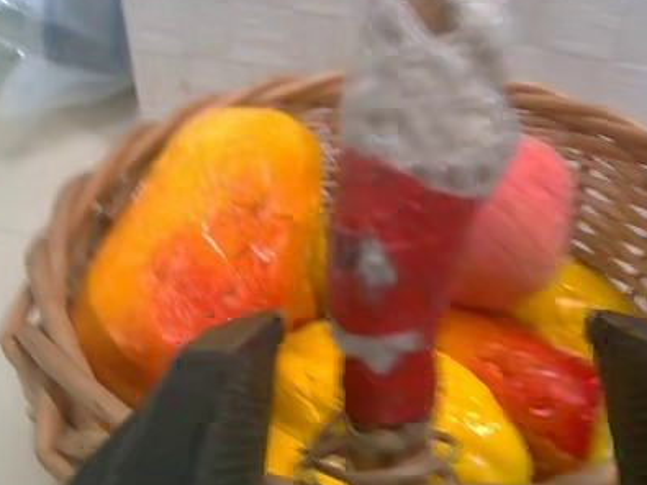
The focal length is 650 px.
Checking: how far is pixel column 367, row 56 from my camera right now? Use centimetres. Digits only.
6.4
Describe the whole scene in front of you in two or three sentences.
A brown woven basket filled with glossy yellow, orange, red and pink fruit-like items sits in front of a whitish surface. A blurry upright object, red below and rough grey on top, is in the middle of the view between my two dark gripper fingers. Something clear and bluish, resembling plastic, is in the upper left corner.
What's the straight distance from the spot located at column 395, row 267 over to pixel column 85, row 379? Use centimetres. Digits only.
8.3
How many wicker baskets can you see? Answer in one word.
One
how far apart pixel column 552, row 235 and pixel column 333, row 328
Use centimetres. Digits only.
11.8
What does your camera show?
A wicker basket holding shiny yellow, orange and red fruit-like objects, with a red and grey object standing upright in front of them.
